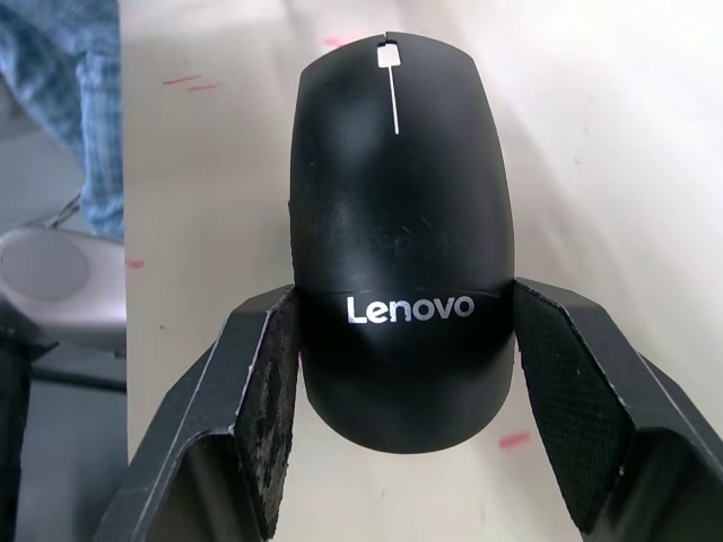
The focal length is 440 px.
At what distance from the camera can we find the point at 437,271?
9.1 cm

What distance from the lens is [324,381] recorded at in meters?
0.096

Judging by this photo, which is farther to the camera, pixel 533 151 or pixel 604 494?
pixel 533 151

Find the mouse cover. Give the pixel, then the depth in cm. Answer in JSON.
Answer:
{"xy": [394, 237], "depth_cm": 9.3}

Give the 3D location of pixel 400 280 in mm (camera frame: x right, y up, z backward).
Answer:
(7, -3, -90)

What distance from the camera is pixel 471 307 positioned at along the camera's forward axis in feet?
0.299

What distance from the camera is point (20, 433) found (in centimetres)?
30.6

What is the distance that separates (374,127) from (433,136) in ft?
0.044

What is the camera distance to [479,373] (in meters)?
0.093

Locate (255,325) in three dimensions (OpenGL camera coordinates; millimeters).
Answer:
(-17, -10, -71)

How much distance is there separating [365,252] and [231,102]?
0.193 metres

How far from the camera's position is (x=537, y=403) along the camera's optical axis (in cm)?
8.6

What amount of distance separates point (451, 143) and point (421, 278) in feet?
0.110

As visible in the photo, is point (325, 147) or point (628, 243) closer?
point (325, 147)

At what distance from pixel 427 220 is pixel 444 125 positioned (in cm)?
2.5

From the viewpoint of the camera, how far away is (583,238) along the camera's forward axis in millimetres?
197

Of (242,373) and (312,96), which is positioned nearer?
(242,373)

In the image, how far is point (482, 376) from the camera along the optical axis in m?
0.093
